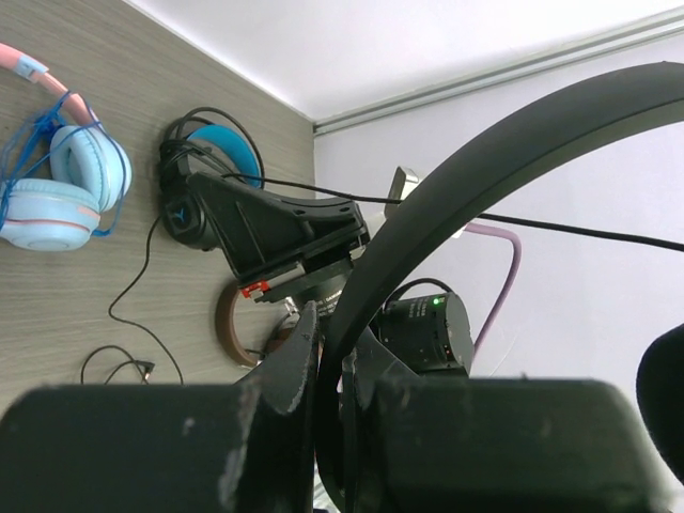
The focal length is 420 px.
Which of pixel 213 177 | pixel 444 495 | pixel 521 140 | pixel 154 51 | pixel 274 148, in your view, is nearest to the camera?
pixel 444 495

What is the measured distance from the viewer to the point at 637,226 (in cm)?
68.2

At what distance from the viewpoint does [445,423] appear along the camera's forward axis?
32mm

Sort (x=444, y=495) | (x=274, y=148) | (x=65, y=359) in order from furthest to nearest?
(x=274, y=148)
(x=65, y=359)
(x=444, y=495)

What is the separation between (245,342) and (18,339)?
32.3 cm

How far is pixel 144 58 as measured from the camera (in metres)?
0.574

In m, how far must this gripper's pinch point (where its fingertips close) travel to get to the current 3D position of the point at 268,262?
0.165

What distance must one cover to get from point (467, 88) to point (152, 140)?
1.962 ft

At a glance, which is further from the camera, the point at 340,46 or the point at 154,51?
the point at 340,46

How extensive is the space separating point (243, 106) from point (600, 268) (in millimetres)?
680

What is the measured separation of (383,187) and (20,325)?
686 millimetres

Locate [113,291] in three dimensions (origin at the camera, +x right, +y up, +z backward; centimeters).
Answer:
(-27.4, -3.9, -49.8)

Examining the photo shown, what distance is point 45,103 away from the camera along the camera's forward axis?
0.450m

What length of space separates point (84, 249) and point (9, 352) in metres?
0.128

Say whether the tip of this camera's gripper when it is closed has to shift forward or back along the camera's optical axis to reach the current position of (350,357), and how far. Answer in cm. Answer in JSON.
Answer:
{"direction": "back", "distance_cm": 5.3}

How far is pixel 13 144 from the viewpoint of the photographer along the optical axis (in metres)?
0.419

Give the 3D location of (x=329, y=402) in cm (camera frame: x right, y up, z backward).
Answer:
(-0.3, -3.4, -9.9)

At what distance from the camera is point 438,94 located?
854 millimetres

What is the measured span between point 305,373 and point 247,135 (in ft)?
2.145

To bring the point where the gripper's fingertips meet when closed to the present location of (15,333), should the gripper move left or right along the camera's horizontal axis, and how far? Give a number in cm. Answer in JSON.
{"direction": "left", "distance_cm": 31.7}

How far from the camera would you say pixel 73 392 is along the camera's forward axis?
0.108ft

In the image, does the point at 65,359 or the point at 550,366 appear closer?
the point at 65,359

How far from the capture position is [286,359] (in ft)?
0.308

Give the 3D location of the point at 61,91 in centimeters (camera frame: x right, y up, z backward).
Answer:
(-29.7, 17.6, -43.7)

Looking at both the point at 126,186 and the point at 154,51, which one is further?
the point at 154,51

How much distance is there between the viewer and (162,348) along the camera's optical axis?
54.8cm

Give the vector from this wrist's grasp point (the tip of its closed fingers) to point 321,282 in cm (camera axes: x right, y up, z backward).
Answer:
(-1.3, 0.1, -15.6)
